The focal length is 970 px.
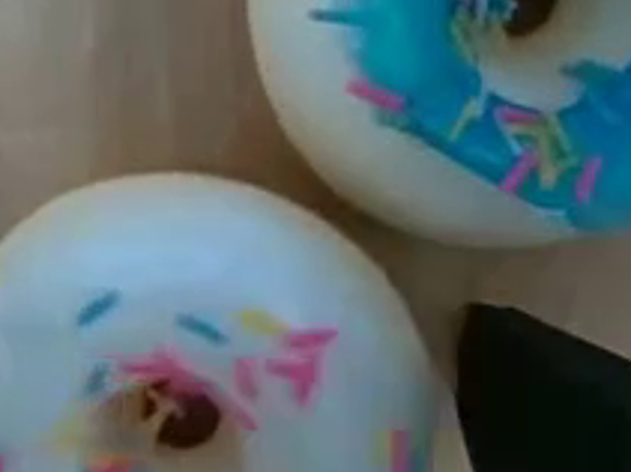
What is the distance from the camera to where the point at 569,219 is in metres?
0.092

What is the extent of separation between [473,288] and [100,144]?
1.74 inches

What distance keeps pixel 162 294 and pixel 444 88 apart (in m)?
0.030

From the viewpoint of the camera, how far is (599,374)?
9.2cm

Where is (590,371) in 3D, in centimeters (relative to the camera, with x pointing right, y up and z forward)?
(2.3, -1.2, 9.3)

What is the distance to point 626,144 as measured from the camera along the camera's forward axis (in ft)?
0.299

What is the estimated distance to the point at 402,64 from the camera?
0.084 meters

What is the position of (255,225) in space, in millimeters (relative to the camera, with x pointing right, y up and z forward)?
(-6, 1, 92)

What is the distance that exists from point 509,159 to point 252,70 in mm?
29

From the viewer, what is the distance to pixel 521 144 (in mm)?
89

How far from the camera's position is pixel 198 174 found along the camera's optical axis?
10.5 centimetres

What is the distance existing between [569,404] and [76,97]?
0.182 feet

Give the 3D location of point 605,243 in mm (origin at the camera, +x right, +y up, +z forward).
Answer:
(31, -1, 115)

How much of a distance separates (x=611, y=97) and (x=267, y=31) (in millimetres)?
31

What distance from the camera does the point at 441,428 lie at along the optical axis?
4.67 inches

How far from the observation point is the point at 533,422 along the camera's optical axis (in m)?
0.096

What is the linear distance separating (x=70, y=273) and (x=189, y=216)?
0.012m

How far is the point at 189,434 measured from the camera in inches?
3.86
